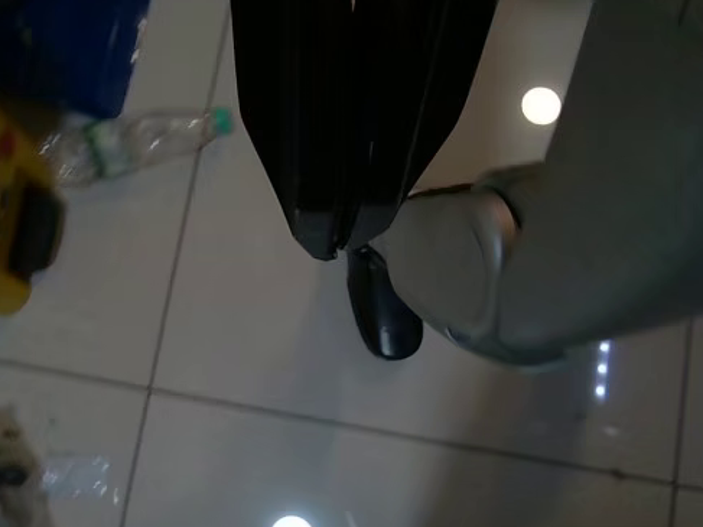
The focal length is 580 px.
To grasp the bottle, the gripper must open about 2.1 in.
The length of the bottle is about 7.9 in.
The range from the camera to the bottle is 23.5 in.
